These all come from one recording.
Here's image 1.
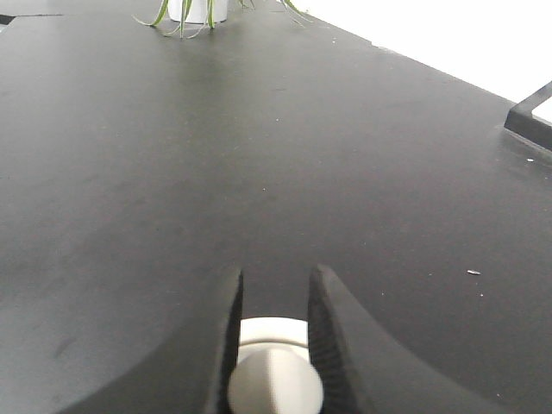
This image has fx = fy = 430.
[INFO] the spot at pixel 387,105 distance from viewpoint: 581 mm
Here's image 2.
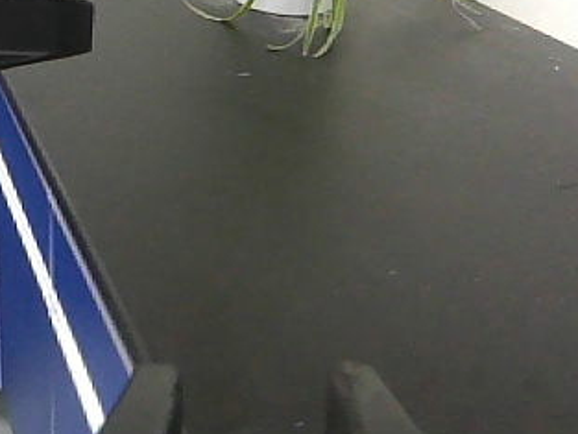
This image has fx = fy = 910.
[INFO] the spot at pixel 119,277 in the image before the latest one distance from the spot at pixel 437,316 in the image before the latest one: 204 mm
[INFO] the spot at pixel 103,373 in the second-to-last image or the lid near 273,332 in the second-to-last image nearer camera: the lid near 273,332 in the second-to-last image
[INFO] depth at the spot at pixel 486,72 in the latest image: 1095 mm
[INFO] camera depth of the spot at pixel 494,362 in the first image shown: 236 mm
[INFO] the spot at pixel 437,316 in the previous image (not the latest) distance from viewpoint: 263 mm
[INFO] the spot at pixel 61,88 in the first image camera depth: 593 mm
